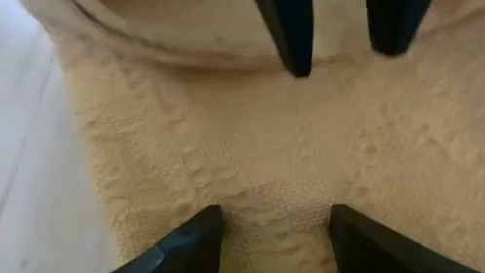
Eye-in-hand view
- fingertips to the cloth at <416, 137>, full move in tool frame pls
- right by 5.1 centimetres, then up by 2.6 centimetres, then forward by 1.8 centimetres
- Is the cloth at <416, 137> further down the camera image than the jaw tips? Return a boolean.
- false
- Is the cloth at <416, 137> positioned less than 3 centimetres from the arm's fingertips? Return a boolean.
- false
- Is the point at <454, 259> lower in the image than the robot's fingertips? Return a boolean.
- true
